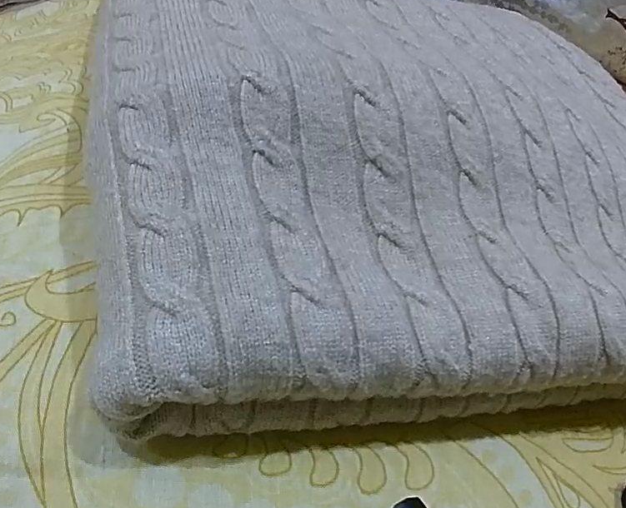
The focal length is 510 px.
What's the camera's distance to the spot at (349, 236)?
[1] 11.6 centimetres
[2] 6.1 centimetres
1
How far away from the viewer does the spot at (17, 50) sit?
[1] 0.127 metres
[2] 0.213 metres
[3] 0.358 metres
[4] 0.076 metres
2
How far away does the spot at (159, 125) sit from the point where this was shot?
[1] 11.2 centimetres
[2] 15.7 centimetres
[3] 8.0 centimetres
1
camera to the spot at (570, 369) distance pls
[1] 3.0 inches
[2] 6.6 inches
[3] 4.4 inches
3
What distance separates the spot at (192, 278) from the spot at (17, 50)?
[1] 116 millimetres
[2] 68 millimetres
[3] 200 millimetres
3
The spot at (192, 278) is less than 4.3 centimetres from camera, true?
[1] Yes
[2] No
2
